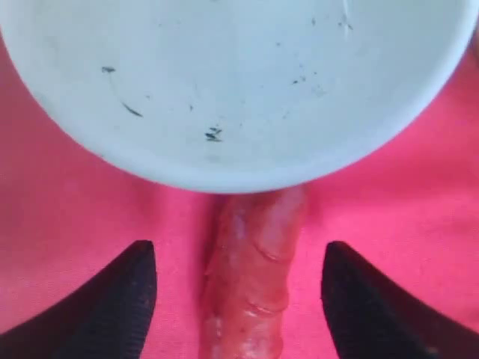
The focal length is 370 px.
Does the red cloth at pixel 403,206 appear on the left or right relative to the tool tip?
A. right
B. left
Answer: A
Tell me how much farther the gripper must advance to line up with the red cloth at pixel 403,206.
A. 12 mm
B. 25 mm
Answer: B
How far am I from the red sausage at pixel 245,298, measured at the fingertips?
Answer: 10 mm
